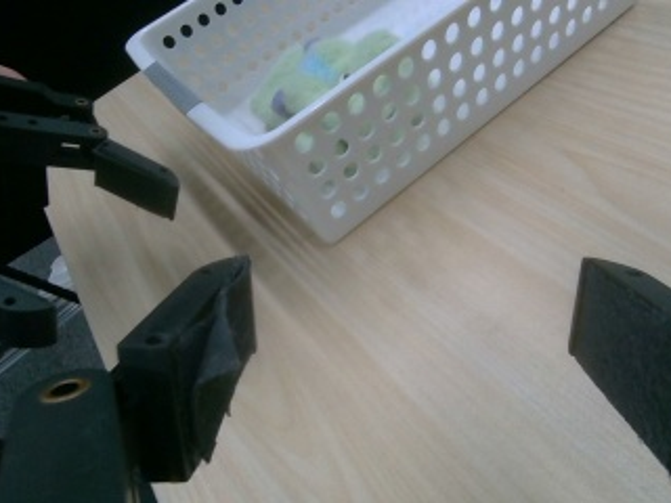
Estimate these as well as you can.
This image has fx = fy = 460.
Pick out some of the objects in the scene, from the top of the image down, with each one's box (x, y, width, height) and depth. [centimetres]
- white plastic basket: [126, 0, 507, 243], 22.8 cm
- green plush toy: [250, 29, 148, 101], 26.7 cm

